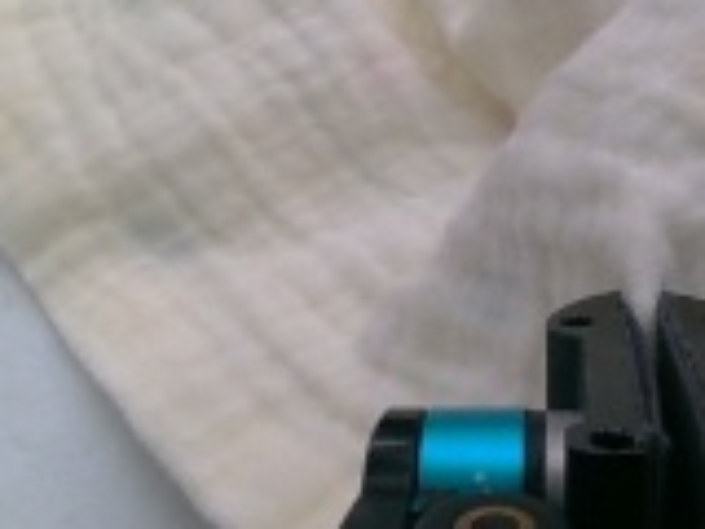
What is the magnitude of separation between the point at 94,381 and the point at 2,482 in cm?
2.0

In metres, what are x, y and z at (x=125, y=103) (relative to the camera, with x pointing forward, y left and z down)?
(0.192, 0.040, -0.029)

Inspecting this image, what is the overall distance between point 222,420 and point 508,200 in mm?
57

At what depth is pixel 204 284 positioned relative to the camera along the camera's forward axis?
0.172 m

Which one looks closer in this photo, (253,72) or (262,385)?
(262,385)

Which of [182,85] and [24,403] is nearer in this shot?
[24,403]

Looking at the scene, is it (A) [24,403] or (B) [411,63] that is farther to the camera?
(B) [411,63]

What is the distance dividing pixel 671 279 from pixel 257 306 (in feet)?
0.235

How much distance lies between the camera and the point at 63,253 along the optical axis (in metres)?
0.178

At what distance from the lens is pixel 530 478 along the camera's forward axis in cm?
8.2

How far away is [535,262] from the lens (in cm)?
14.6

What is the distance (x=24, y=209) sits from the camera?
7.22 inches

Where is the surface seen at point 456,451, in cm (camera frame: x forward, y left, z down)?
(8.5, -0.9, 1.7)

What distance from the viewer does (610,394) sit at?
0.085m

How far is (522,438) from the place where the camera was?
0.084m

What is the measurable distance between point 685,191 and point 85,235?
0.104 m

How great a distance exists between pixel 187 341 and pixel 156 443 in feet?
0.060

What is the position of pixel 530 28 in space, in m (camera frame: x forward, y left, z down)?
(0.188, -0.035, -0.046)

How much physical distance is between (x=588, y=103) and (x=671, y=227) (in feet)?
0.092

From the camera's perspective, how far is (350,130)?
18.7cm

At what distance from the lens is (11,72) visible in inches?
7.94
